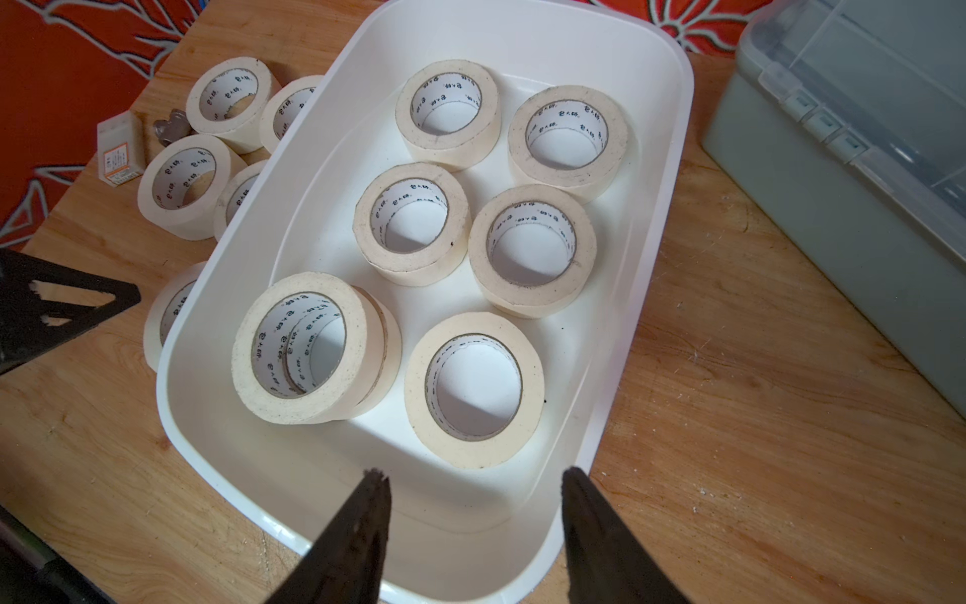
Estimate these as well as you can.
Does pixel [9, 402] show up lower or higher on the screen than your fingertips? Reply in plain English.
Pixel [9, 402] is higher in the image.
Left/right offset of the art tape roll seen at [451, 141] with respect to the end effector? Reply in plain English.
The lateral shift required before the jaws line up with the art tape roll seen at [451, 141] is 2.6 cm to the left.
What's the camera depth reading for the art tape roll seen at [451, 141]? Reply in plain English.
The z-distance from the camera to the art tape roll seen at [451, 141] is 35.4 cm.
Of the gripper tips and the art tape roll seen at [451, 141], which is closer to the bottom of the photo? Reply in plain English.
The gripper tips are nearer the bottom of the photo than the art tape roll seen at [451, 141].
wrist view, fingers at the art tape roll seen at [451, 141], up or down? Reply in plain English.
As shown by the wrist cam, the gripper reaches the art tape roll seen at [451, 141] in aim by moving up.
